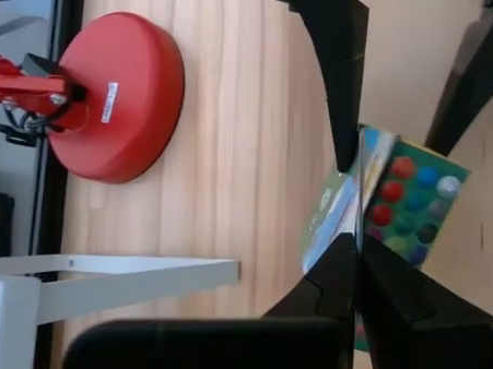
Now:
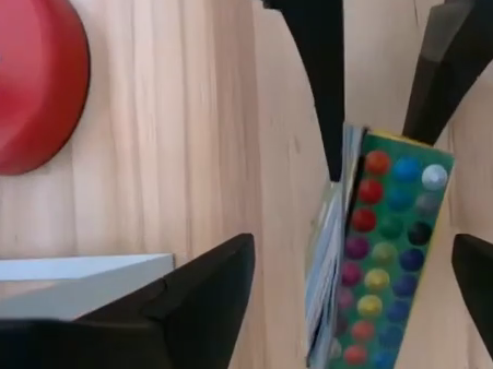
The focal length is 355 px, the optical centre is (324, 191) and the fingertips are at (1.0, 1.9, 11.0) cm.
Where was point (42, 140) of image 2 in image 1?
[141, 153]
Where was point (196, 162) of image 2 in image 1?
[265, 177]
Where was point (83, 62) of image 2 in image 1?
[179, 88]
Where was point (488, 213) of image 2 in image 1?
out of view
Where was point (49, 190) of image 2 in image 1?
[143, 197]
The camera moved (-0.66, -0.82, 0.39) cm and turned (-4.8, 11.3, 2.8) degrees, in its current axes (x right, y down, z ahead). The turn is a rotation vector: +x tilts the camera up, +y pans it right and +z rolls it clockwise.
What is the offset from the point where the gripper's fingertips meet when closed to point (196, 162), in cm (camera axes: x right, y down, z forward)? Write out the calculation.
Match in image 1: (265, 177)
Lens distortion: small
Corrected for the turn = (265, 177) rotated by (4.8, -11.3, -2.8) degrees = (187, 150)
Disparity in y = 150 − 162 = -12 px
Pixels from centre = 150 − 191 = -41 px
Depth = (focal length × move down − pixels from centre × move ahead) ÷ disparity = (355 × (-0.82) − (-41) × 0.39) ÷ (-12) = (-291.1 − (-15.99)) ÷ (-12) = -275.11 ÷ (-12) = 22.9 cm
Right of the camera = (x − centre x) × depth ÷ focal length = (196 − 324) × 22.9 ÷ 355 = -8.3 cm
Down from the camera = (y − centre y) × depth ÷ focal length = (162 − 191) × 22.9 ÷ 355 = -1.9 cm
From the fingertips = (right, down, depth) − fingertips = (-8.3, -1.9, 22.9) − (1.0, 1.9, 11.0) = (-9.3, -3.8, 11.9) cm
Between the fingers? no
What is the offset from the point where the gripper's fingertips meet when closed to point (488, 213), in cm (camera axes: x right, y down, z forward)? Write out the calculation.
Match in image 1: out of view, so can't triangulate
Depth ≈ 18.4 cm
Right of the camera = (x − centre x) × depth ÷ focal length = (488 − 324) × 18.4 ÷ 355 = 8.5 cm
Down from the camera = (y − centre y) × depth ÷ focal length = (213 − 191) × 18.4 ÷ 355 = 1.1 cm
From the fingertips = (right, down, depth) − fingertips = (8.5, 1.1, 18.4) − (1.0, 1.9, 11.0) = (7.5, -0.8, 7.4) cm
Between the fingers? no
